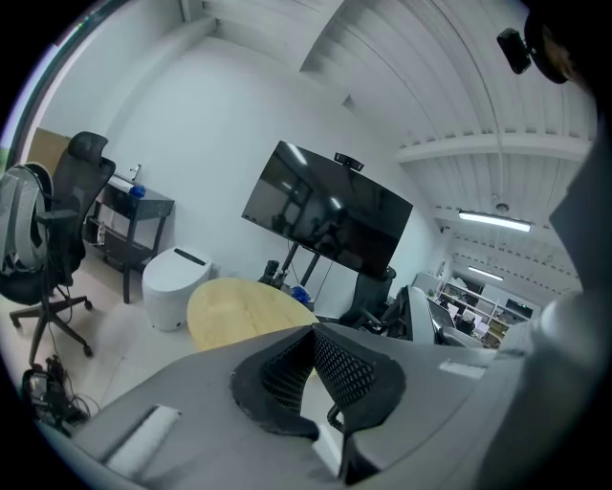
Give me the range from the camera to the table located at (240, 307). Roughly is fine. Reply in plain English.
Its depth is about 509 mm.
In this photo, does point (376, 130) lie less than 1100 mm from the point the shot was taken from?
no
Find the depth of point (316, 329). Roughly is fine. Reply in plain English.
Looks like 101 mm.
